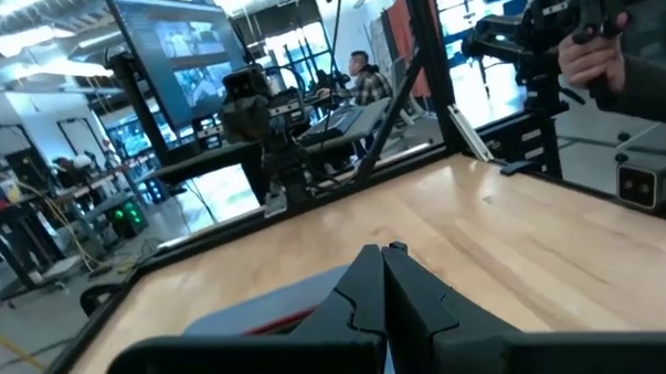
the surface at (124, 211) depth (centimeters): 418.6
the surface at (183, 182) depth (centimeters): 126.4
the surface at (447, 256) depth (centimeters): 43.4
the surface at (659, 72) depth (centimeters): 45.4
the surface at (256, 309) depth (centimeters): 42.4
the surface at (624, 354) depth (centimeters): 3.3
